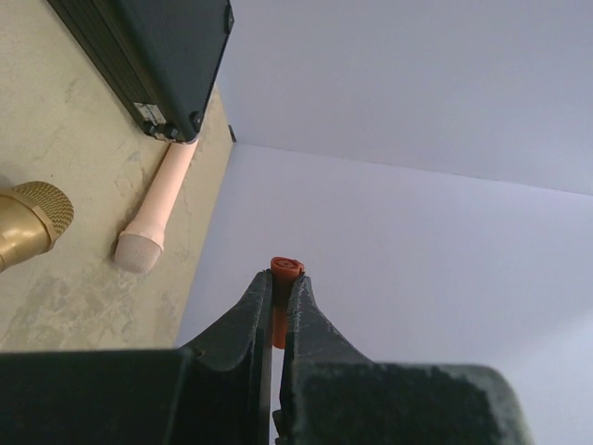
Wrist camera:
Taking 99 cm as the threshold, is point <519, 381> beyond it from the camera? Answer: no
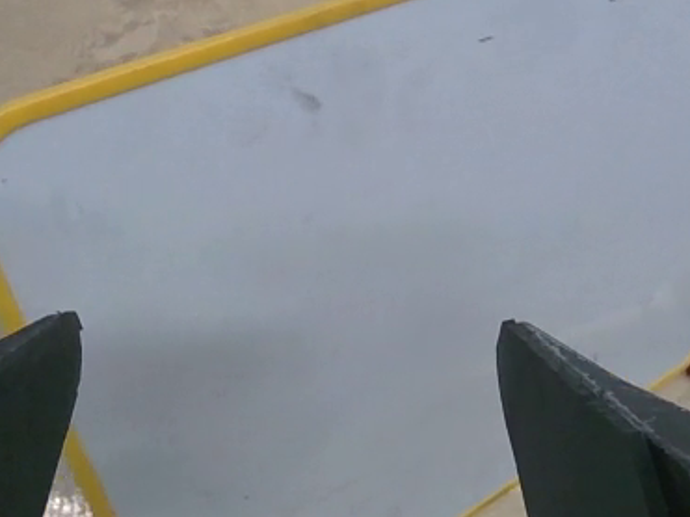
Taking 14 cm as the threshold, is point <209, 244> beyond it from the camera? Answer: yes
